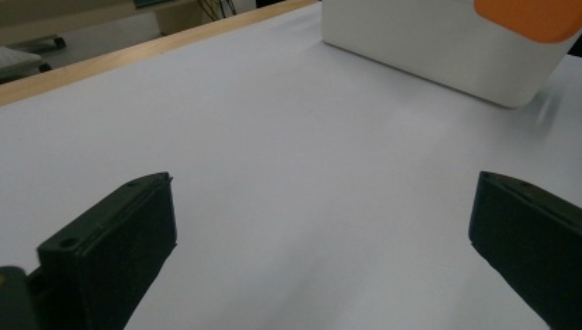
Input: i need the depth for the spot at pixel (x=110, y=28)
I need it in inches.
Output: roughly 77.6 in
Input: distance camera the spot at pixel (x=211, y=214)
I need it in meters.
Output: roughly 0.211 m
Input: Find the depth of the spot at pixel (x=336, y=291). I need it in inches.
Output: roughly 6.9 in
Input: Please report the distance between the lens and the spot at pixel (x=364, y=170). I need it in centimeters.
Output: roughly 24.8 cm
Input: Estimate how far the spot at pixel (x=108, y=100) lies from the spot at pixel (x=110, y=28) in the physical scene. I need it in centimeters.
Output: roughly 210.4 cm
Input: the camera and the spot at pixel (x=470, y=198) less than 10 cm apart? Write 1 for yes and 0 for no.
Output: 0
